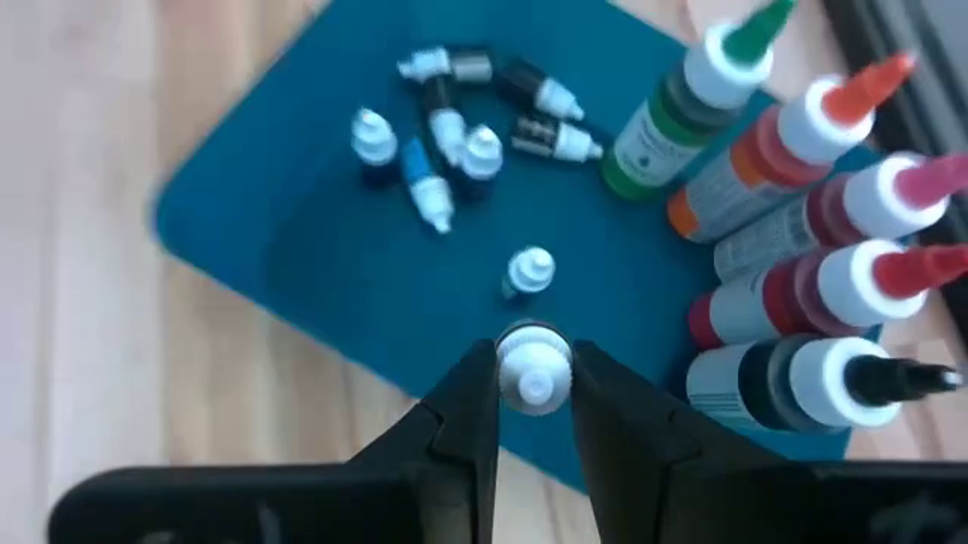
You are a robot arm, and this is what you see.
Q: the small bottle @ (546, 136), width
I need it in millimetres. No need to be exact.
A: about 18 mm
